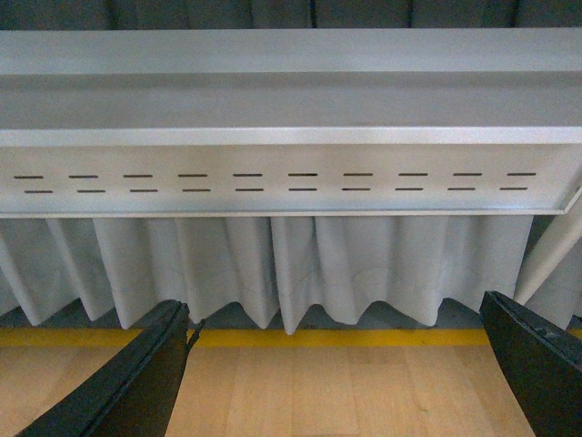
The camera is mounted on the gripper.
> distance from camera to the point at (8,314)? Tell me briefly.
About 884 mm.
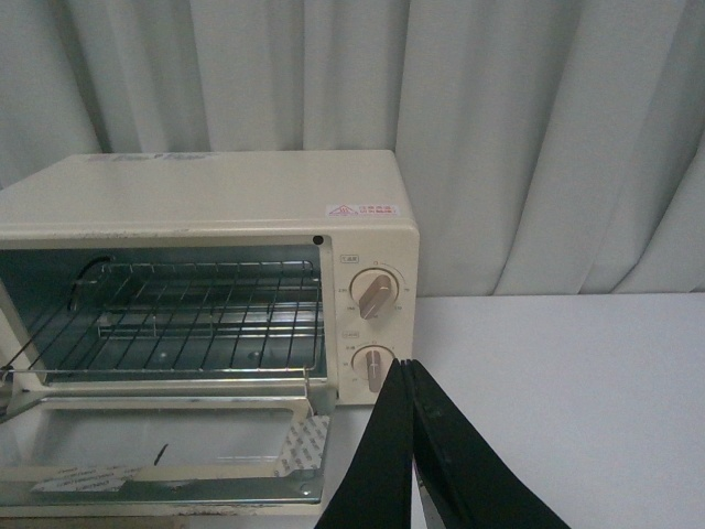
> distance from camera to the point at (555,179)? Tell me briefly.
About 463 mm.
